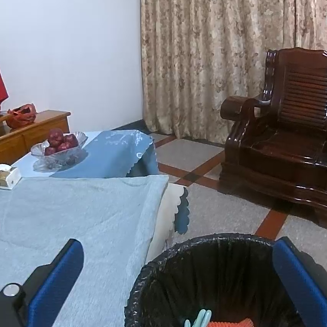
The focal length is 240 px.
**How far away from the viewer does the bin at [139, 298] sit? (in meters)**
About 0.34 m.

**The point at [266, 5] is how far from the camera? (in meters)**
About 1.54 m.

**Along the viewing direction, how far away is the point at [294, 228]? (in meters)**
About 1.14 m.

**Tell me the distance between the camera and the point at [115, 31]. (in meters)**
About 2.31 m.

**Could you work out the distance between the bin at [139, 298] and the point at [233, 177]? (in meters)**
About 1.24 m.

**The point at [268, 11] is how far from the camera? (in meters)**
About 1.55 m.

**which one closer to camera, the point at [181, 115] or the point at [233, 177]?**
The point at [233, 177].

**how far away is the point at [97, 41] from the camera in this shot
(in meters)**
About 2.19 m.

